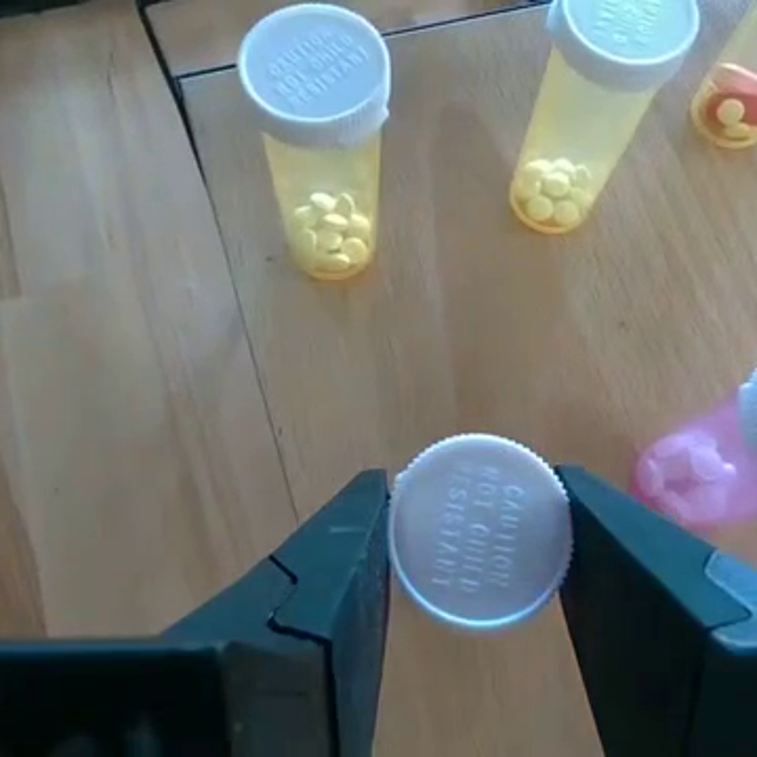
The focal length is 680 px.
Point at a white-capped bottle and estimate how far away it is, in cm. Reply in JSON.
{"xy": [480, 530], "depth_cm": 9.3}
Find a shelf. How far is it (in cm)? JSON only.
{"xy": [43, 316], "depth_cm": 31.6}
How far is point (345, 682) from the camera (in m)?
0.066
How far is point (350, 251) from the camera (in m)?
0.163
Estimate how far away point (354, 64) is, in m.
0.118
